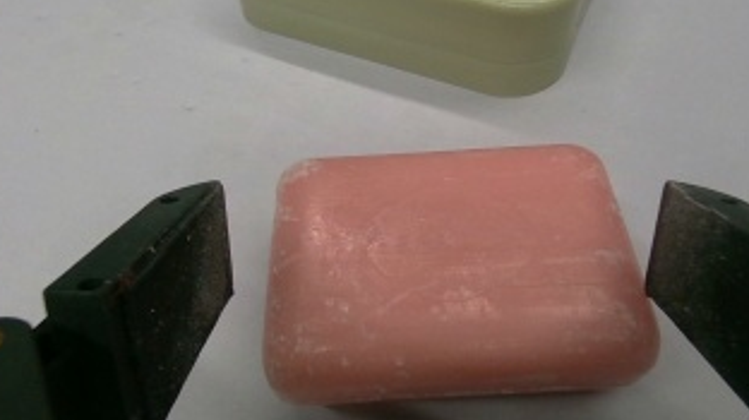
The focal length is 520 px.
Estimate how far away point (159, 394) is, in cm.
6.9
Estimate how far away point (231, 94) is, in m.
0.174
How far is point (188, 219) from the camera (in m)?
0.080
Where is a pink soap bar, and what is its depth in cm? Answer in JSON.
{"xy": [457, 284], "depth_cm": 10.2}
